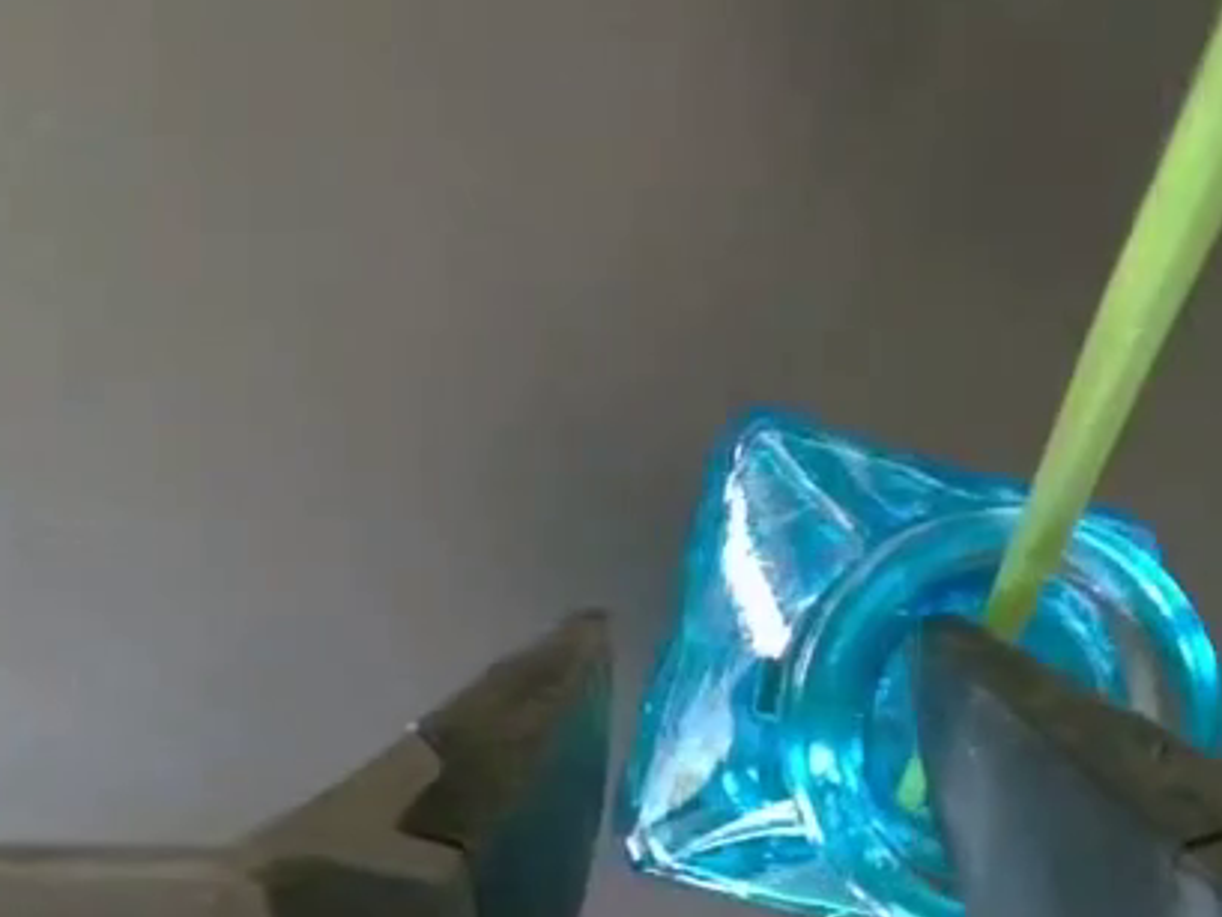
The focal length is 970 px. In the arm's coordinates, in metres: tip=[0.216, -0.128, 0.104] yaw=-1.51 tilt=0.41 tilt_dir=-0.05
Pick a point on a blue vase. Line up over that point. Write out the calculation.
Blue vase: pixel (847, 533)
Going straight down, the gripper lands at: (765, 654)
Offset right in the picture ≈ 0.011 m
Offset up in the picture ≈ 0.014 m
Picture right, in the arm's axes = (cos(yaw), sin(yaw)) = (cos(-1.51), sin(-1.51)) = (0.061, -0.998)
Picture up, in the arm's axes = (-sin(yaw), cos(yaw)) = (0.998, 0.061)
Move = offset right * picture right + offset up * picture up = 0.011 * (0.061, -0.998) + 0.014 * (0.998, 0.061) = (0.015, -0.010) m
Target = tip + move = (0.216, -0.128) + (0.015, -0.010) = (0.231, -0.138) m
Distance to move = sqrt(0.015^2 + (-0.010)^2) = 0.018 m
Lined up already (within 0.02 m)? 0.018 < 0.02, so yes
